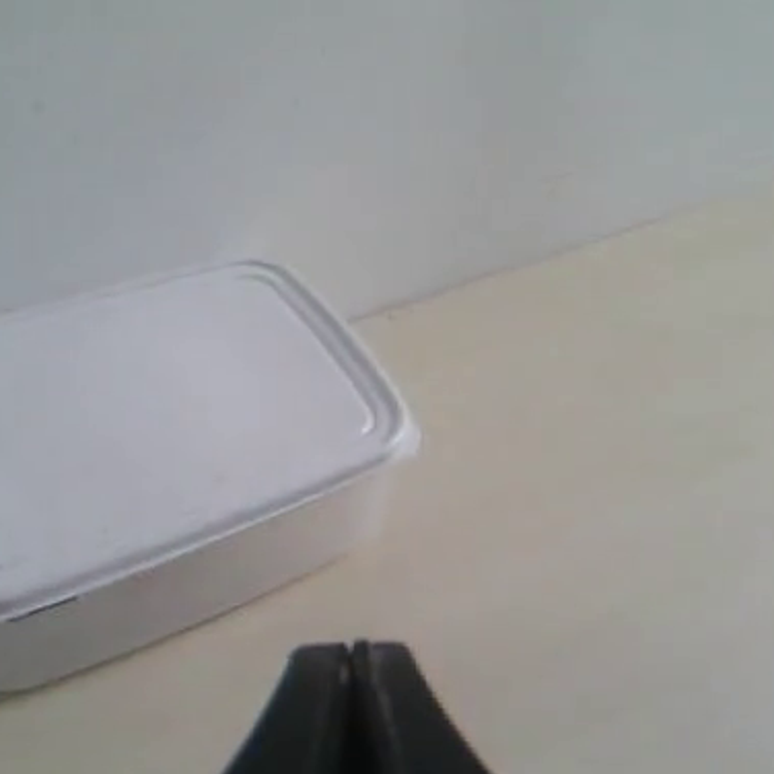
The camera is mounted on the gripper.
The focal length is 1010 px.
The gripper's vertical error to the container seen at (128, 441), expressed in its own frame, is 5.4cm down.
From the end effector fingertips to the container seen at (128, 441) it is 25.9cm.
